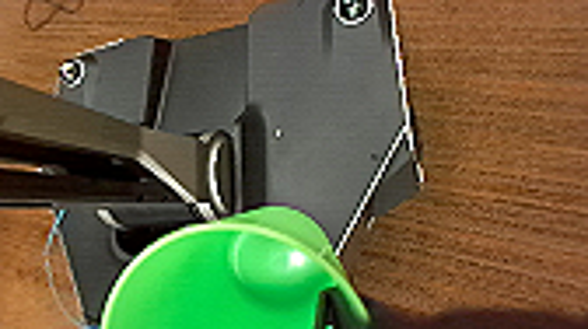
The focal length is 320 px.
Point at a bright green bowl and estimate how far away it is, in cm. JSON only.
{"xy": [229, 285], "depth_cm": 17.9}
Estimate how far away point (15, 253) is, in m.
0.985
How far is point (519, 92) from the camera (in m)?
0.642
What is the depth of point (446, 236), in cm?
64.9
